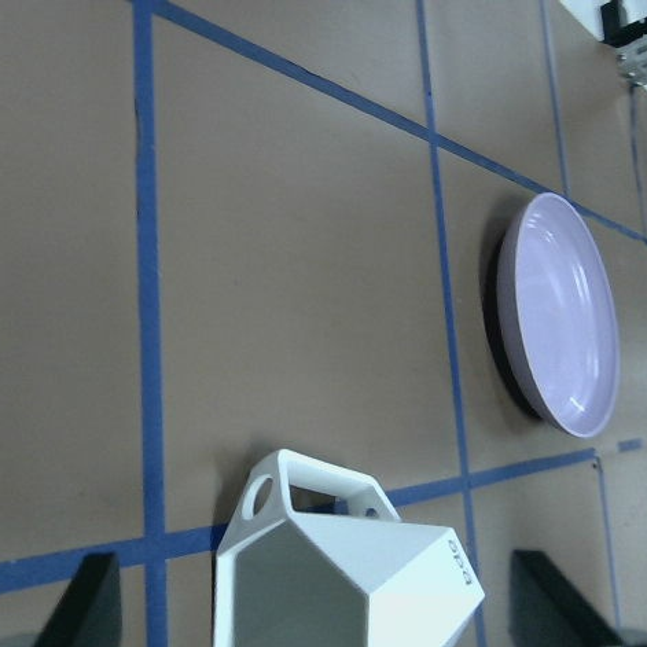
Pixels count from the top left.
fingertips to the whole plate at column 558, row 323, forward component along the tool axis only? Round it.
It's 38 cm.
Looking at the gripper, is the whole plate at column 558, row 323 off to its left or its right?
Right, that's it.
